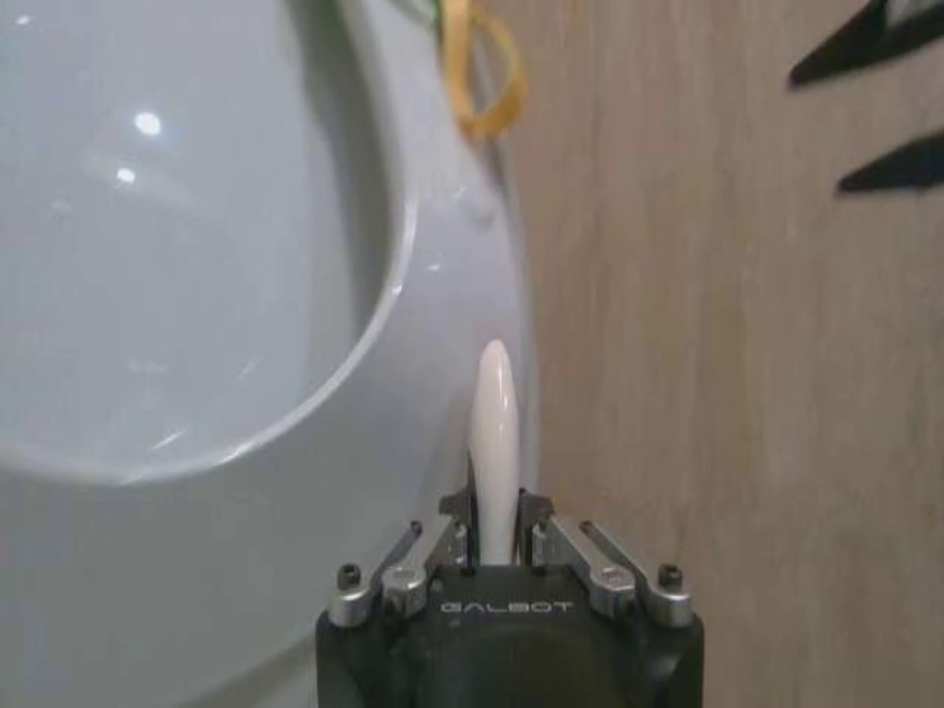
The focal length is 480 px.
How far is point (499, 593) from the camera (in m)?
0.124
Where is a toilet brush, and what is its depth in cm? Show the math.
Pixel: (493, 435)
Edges: (470, 454), (519, 451)
Span in the image = sqrt((519 - 470)**2 + (454 - 451)**2) = 49 px
Actual span ~ 1.9 cm
Depth = focal length * actual span / span in the image = 480 * 1.9 / 49 = 18.6 cm
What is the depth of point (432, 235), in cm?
23.2
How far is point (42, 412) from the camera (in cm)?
17.9
